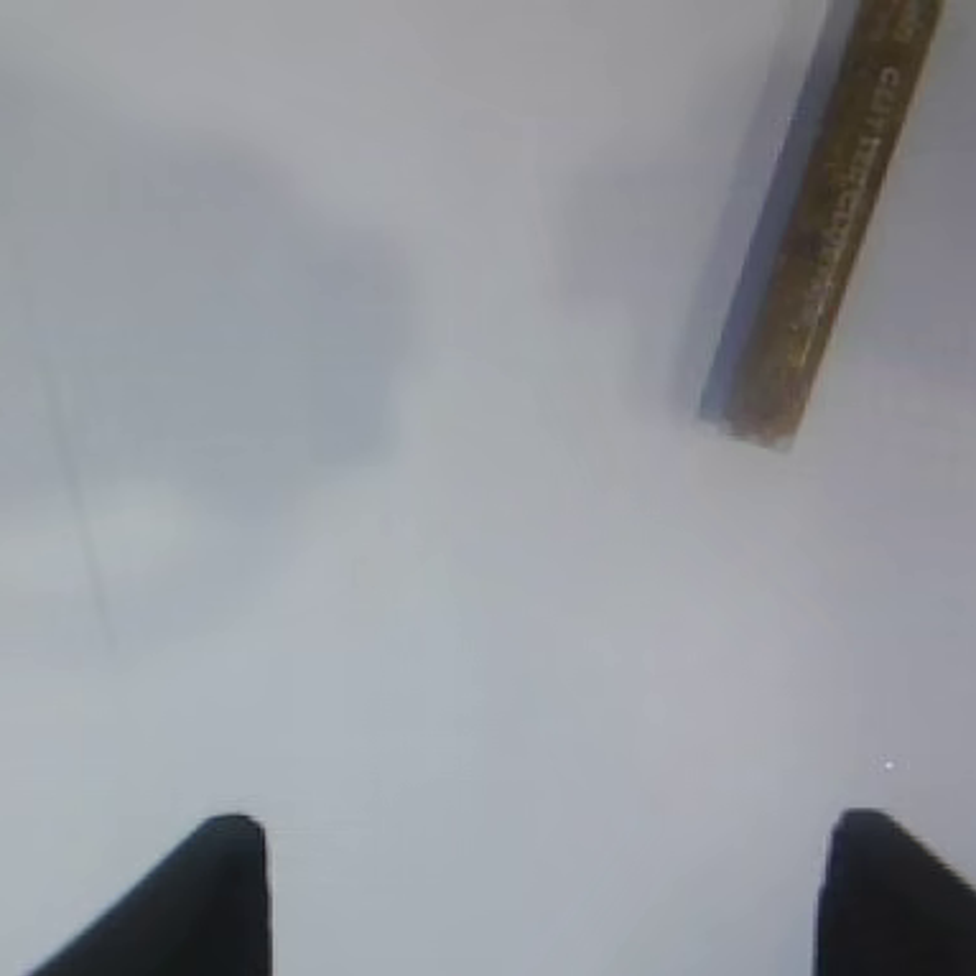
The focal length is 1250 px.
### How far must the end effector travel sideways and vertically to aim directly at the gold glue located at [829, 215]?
Needs 0.050 m right and 0.052 m up to point at the gold glue located at [829, 215].

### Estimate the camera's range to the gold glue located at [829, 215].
It's 0.220 m away.

